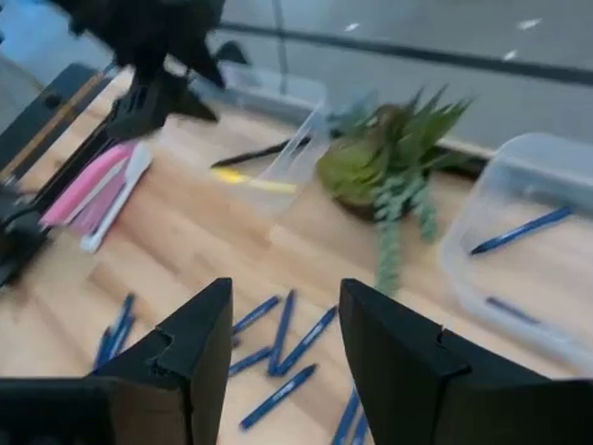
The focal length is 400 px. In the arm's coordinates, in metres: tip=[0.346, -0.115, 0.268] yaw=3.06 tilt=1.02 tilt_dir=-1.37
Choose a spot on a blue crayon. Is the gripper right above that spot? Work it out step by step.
Blue crayon: at (295, 382)
Going straight down, the gripper lands at: (409, 427)
Error right in the picture ≈ -0.090 m
Error up in the picture ≈ 0.041 m
Picture right, in the arm's axes = (cos(yaw), sin(yaw)) = (cos(3.06), sin(3.06)) = (-0.997, 0.082)
Picture up, in the arm's axes = (-sin(yaw), cos(yaw)) = (-0.082, -0.997)
Move = error right × picture right + error up × picture up = -0.090 × (-0.997, 0.082) + 0.041 × (-0.082, -0.997) = (0.086, -0.048) m
Goal = tip + move = (0.346, -0.115) + (0.086, -0.048) = (0.432, -0.163) m
Length of the move = √(0.086² + (-0.048)²) = 0.098 m
Lined up (within 0.02 m)? 0.098 ≥ 0.02, so no
